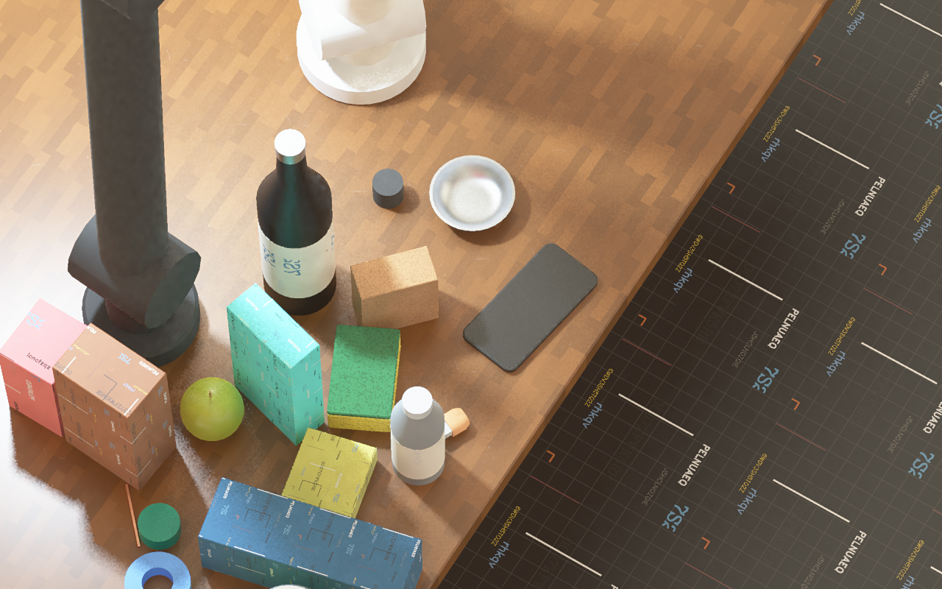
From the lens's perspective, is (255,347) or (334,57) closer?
(255,347)

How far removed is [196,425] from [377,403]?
0.186 metres

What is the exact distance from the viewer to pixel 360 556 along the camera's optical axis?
423.1 centimetres

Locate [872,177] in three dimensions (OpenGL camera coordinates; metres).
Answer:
(0.491, 0.143, -5.222)

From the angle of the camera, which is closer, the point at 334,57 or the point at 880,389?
the point at 334,57

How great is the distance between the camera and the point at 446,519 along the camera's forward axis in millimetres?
4332

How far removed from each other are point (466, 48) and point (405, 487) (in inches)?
20.48

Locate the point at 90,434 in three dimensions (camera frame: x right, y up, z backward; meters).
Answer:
(-0.384, -0.140, -4.303)

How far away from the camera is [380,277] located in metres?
4.359

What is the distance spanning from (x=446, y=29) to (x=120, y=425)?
0.642 m

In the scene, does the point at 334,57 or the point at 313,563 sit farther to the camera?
the point at 334,57

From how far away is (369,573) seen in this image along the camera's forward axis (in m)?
4.223

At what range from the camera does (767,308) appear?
5140mm

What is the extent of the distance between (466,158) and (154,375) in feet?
1.551

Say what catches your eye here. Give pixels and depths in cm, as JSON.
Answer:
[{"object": "bottle", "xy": [417, 437], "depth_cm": 425.5}, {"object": "box", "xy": [395, 290], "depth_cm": 435.2}]

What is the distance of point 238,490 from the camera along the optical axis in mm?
4263

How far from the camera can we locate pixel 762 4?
4609mm

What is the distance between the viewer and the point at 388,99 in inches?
179.13
